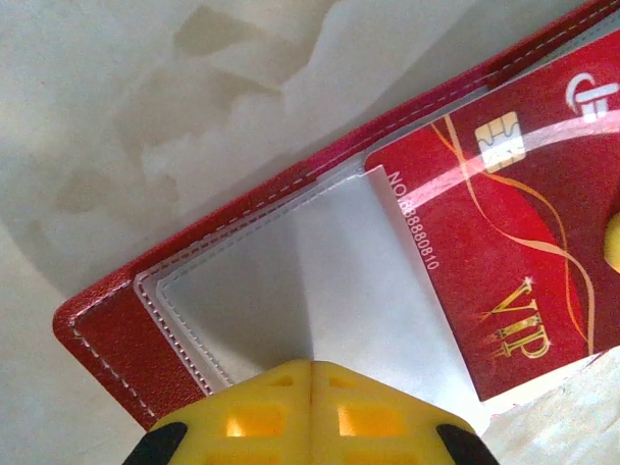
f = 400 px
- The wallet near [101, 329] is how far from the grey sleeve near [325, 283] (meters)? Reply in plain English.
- Going straight from the grey sleeve near [325, 283] to the wallet near [101, 329] covers 0.048 m.
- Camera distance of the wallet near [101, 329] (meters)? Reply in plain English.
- The wallet near [101, 329] sits 0.081 m from the camera.
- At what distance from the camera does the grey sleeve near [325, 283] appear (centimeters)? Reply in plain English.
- The grey sleeve near [325, 283] appears at a camera distance of 9.2 cm.
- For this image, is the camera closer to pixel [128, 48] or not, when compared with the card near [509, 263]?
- yep
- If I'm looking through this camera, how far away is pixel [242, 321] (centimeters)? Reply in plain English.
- Along the camera's viewing axis, pixel [242, 321] is 9.0 cm out.
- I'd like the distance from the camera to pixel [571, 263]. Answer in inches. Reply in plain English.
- Pixel [571, 263] sits 3.9 in from the camera.
